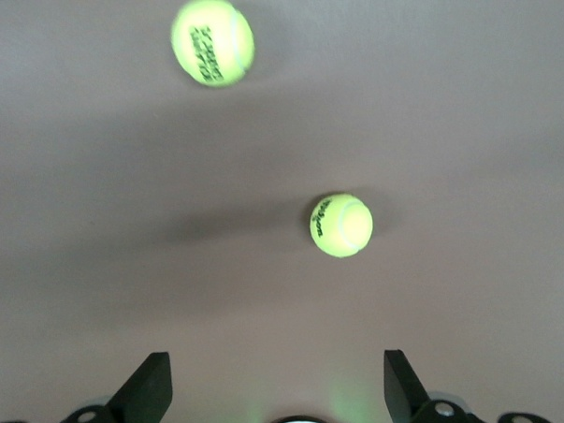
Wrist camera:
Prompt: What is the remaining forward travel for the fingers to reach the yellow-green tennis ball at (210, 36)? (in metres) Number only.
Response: 0.151

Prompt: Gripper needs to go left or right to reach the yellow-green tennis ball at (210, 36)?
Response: left

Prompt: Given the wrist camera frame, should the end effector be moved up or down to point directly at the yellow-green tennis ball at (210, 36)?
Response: up

